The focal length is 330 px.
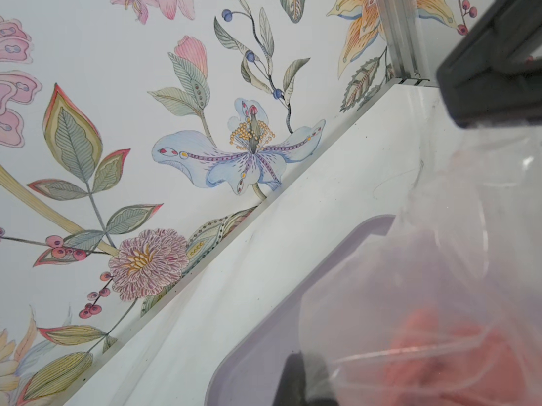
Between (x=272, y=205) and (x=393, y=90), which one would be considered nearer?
(x=272, y=205)

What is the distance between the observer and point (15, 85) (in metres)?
0.306

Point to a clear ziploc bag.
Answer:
(478,233)

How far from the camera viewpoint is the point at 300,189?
0.417 m

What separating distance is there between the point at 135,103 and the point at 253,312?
0.755ft

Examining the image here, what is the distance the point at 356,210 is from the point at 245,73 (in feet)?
0.674

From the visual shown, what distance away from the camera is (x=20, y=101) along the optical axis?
0.311 meters

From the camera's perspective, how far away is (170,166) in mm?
392

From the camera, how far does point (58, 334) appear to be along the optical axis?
1.263 ft

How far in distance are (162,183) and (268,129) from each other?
14.7 centimetres

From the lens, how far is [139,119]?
1.186 ft

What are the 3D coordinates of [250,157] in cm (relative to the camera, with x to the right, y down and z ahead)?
(-2.5, -5.7, 44.1)

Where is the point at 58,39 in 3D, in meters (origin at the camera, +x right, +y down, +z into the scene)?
(-0.185, -0.136, 0.310)

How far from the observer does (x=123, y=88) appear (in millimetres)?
346

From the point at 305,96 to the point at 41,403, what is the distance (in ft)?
1.491

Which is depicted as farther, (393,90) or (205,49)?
(393,90)

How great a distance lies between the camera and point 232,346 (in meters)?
0.310

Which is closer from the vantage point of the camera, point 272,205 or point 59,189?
point 59,189
